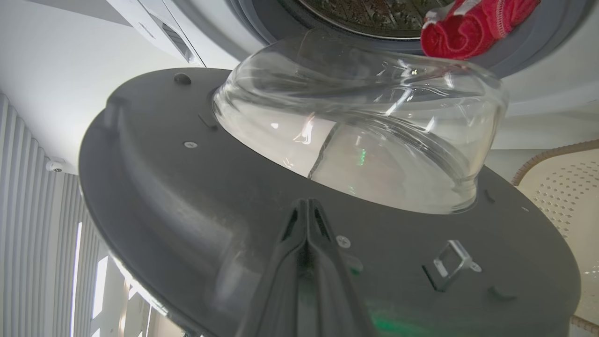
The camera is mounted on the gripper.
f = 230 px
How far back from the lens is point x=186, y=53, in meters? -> About 0.436 meters from the camera.
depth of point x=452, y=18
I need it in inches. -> Approximately 10.8 inches.
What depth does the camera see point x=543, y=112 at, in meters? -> The camera is 0.293 meters from point x=543, y=112.
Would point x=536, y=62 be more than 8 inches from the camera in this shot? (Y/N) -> Y
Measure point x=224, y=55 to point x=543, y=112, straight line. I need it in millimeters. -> They're about 477 millimeters apart.
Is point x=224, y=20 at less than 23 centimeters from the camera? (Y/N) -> N
